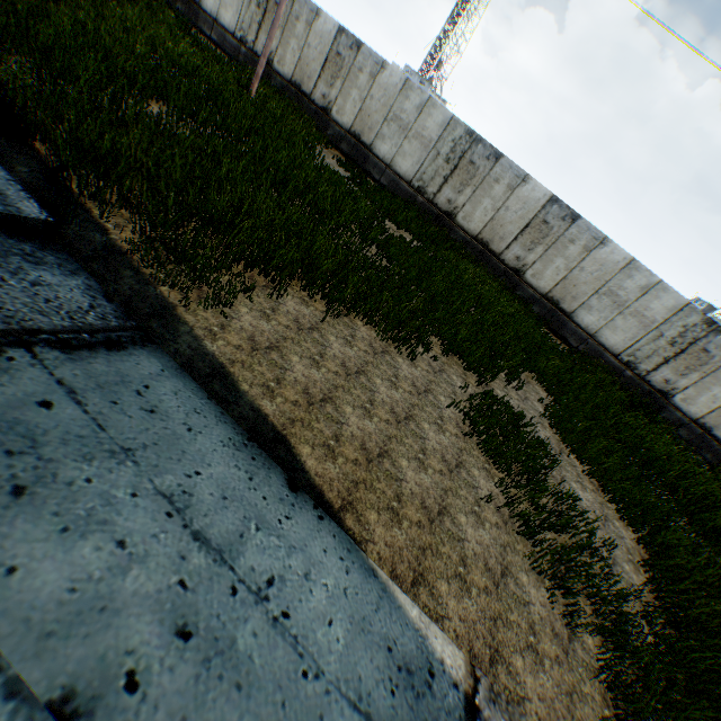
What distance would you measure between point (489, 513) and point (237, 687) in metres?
3.86

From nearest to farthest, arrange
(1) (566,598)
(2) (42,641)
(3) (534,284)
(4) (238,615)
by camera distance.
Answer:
(2) (42,641) < (4) (238,615) < (1) (566,598) < (3) (534,284)

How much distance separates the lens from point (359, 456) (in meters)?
4.32

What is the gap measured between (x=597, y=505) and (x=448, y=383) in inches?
143

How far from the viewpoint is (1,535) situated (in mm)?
1781

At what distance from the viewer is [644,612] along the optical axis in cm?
513

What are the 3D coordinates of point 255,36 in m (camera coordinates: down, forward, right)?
(-14.67, 16.33, -4.77)

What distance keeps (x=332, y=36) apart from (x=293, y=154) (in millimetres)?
8786

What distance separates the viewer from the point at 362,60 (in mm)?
14750

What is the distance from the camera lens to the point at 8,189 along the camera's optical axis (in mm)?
3838

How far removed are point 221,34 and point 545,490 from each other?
22.8 m

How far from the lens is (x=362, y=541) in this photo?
3.56m

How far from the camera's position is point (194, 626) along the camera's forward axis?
204 cm

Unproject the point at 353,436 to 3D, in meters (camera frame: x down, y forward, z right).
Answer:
(0.95, 4.49, -0.09)

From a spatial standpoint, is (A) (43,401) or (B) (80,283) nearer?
(A) (43,401)

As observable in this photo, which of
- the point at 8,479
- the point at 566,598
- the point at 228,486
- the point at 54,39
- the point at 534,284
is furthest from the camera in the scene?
the point at 534,284

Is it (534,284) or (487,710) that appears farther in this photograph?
(534,284)

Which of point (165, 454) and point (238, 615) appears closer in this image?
point (238, 615)

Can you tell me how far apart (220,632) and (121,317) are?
10.2 ft

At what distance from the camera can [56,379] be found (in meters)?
2.67

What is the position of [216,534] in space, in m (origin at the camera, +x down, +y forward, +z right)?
(1.24, 2.58, -1.03)

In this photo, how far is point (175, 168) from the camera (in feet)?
19.5

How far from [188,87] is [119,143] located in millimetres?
6346
